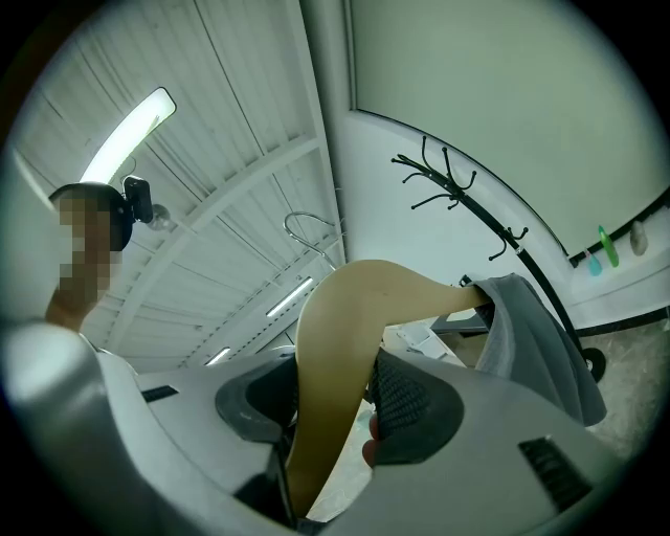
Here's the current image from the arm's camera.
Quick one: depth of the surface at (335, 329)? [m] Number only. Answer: 0.093
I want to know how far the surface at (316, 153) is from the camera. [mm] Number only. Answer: 1483
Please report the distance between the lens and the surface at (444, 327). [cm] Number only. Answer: 114.5
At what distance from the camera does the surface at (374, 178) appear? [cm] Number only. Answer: 140.9
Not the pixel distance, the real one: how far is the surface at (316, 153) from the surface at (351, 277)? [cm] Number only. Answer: 187.7
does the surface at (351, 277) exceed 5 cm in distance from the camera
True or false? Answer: true
